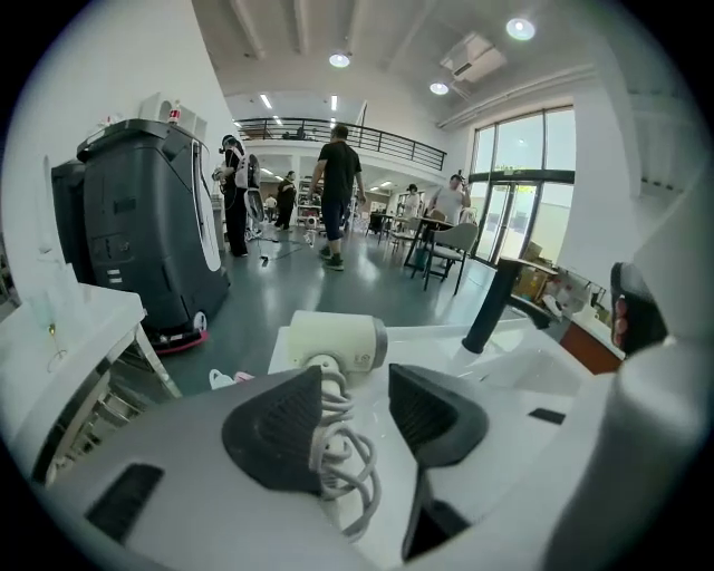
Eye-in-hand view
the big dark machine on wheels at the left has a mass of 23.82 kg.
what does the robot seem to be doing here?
it looks like it's reaching for the white hair dryer with the coiled cord, probably to pick it up.

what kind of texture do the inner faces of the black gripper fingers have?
they're covered in fine ridges.

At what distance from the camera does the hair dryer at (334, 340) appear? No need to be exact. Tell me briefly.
About 0.2 m from the camera.

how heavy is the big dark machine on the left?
it has a mass of 23.82 kg.

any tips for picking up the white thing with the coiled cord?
grip it firmly by its body or handle and make sure the cord doesn't snag as you lift.

